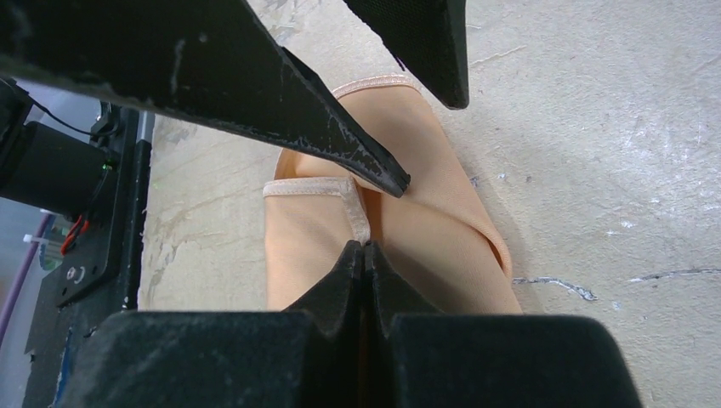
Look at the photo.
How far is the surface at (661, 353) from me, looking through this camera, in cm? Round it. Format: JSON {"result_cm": 10}
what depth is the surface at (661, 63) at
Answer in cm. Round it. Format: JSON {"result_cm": 12}
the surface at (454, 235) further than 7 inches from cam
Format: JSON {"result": false}
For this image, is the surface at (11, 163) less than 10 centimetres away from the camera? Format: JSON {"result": false}
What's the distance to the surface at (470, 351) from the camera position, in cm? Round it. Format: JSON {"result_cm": 3}
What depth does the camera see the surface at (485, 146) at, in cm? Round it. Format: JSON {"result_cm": 15}
